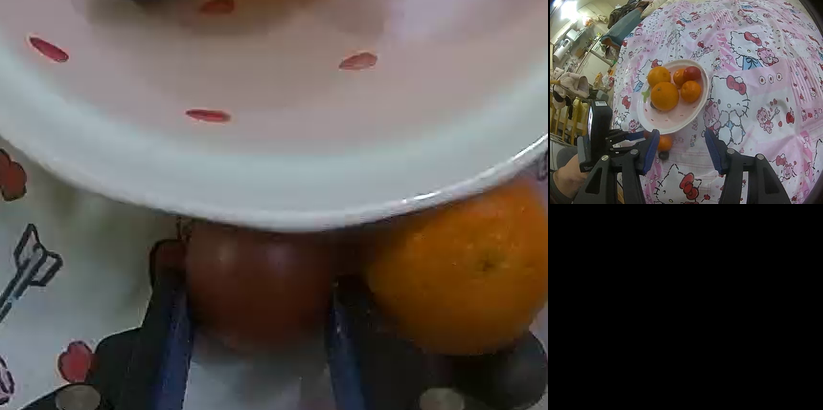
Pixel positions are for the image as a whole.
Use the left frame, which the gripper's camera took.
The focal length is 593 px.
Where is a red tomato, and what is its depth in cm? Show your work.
Location: (258, 294)
Opposite edges: (185, 282), (330, 294)
Size in the image = √((330 − 185)² + (294 − 282)²) = 145 px
Physical size ≈ 2.8 cm
Distance from the camera = focal length × physical size / size in the image = 593 × 2.8 / 145 = 11.5 cm
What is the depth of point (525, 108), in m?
0.11
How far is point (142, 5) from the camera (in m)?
0.14
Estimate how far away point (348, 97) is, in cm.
12.9
